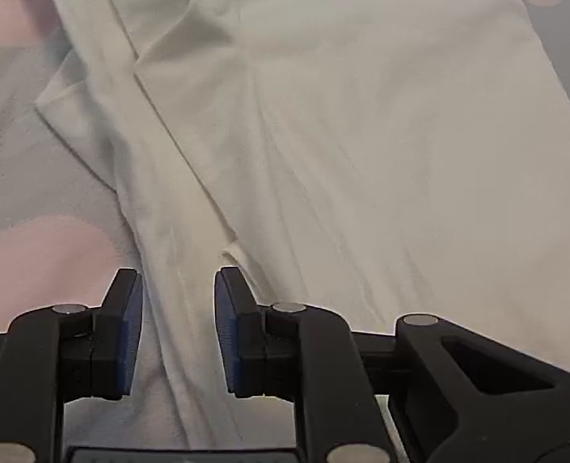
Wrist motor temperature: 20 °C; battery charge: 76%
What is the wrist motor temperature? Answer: The wrist motor temperature is 20 °C.
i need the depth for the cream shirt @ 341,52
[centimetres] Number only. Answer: 26.9
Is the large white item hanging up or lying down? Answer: Lying down
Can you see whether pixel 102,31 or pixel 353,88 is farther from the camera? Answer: pixel 353,88
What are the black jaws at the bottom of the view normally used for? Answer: They are normally used for gripping and picking up objects.
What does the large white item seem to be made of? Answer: It seems to be made of soft fabric.
